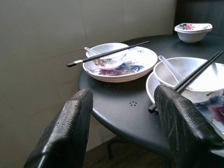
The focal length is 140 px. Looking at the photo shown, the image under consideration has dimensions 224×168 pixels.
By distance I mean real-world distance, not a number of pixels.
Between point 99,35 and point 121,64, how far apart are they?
257mm

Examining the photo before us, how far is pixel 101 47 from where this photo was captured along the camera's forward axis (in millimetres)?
479

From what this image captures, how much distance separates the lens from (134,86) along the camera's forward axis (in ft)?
1.160

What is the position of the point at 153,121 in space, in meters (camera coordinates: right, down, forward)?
(0.073, 0.069, 0.250)

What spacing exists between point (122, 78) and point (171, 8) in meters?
0.671

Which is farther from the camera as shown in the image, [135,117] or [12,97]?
[12,97]

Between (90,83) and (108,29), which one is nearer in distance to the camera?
(90,83)

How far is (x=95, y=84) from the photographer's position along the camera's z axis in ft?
1.265

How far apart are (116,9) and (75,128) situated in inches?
26.12

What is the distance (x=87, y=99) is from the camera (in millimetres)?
86

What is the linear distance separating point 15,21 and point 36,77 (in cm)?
21.6

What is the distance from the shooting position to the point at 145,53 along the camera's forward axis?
0.455 metres

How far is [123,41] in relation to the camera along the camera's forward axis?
28.06 inches

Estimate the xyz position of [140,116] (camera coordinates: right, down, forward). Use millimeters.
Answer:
(55, 62, 266)

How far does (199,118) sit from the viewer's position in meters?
0.060

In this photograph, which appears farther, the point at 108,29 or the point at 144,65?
the point at 108,29

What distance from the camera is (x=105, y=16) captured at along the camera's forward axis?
0.616 metres
